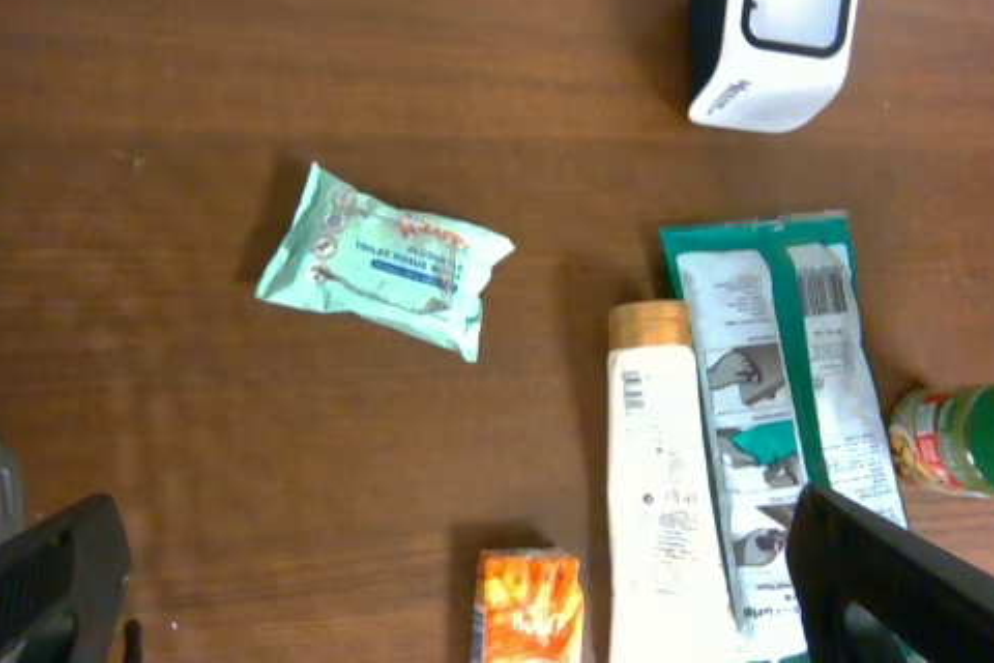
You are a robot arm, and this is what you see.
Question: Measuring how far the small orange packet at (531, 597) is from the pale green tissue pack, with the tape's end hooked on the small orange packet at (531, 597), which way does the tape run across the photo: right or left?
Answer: left

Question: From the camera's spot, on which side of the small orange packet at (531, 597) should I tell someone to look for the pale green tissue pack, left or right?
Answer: left

